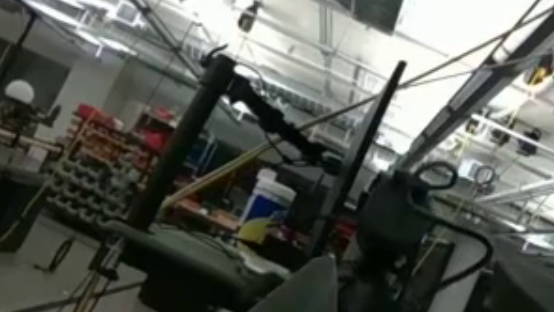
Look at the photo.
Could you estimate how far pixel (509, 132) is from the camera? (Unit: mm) Close to 4879 mm.
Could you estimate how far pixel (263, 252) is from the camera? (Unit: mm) Close to 1492 mm.
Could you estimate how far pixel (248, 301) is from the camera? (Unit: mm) Close to 1139 mm.
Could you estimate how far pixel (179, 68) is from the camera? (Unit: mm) Close to 5486 mm.
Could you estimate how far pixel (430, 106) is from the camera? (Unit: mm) Close to 4947 mm.
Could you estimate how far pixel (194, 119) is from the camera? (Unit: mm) Close to 1243 mm.
